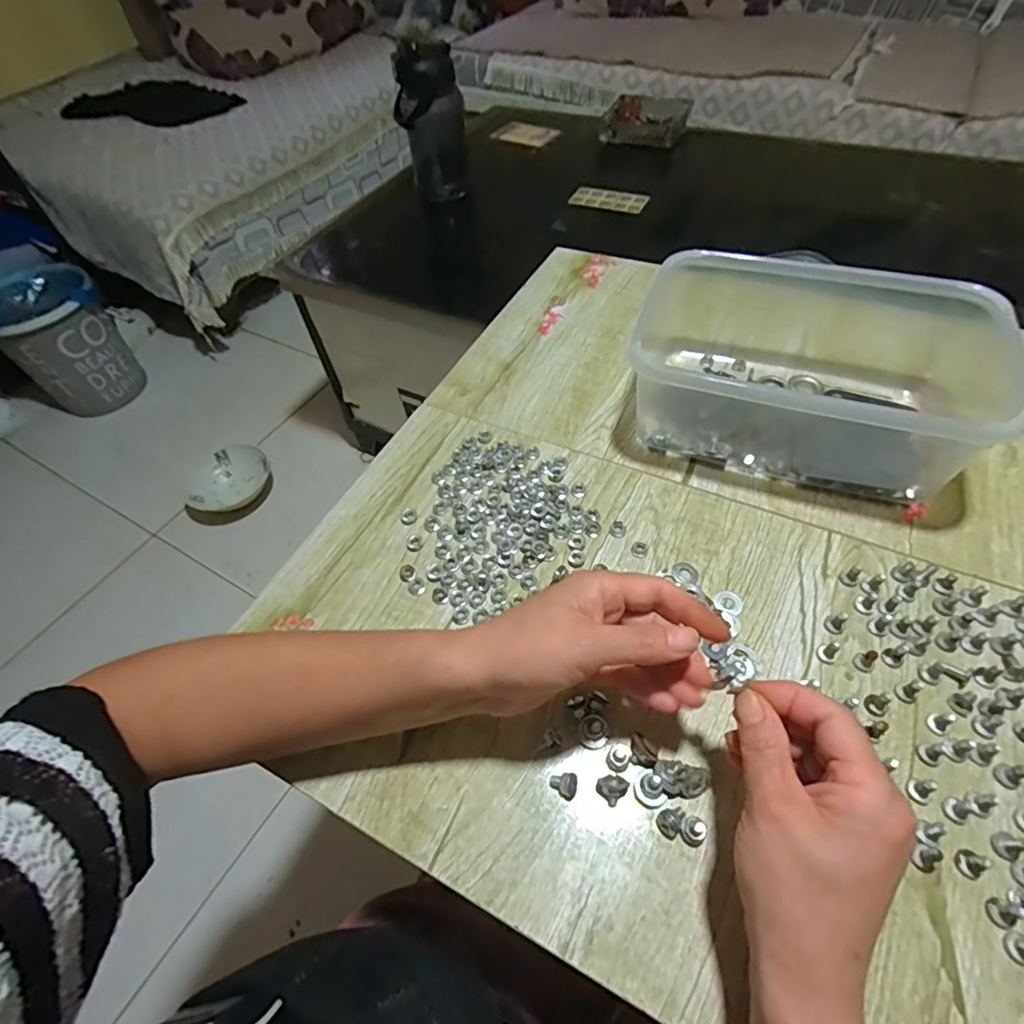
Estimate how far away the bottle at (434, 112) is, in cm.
90.7
